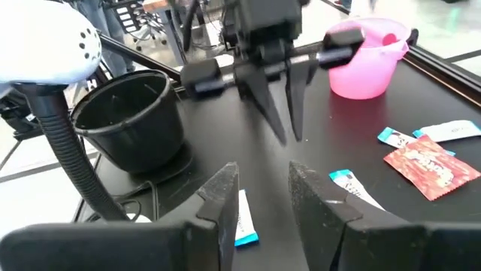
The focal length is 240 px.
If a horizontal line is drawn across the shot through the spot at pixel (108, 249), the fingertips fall above it.
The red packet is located 35 cm from the end effector's fingertips.
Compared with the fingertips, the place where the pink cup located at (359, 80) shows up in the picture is higher.
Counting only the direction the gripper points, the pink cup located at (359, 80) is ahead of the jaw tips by 37 cm.
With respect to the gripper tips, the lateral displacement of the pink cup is 22 cm right.
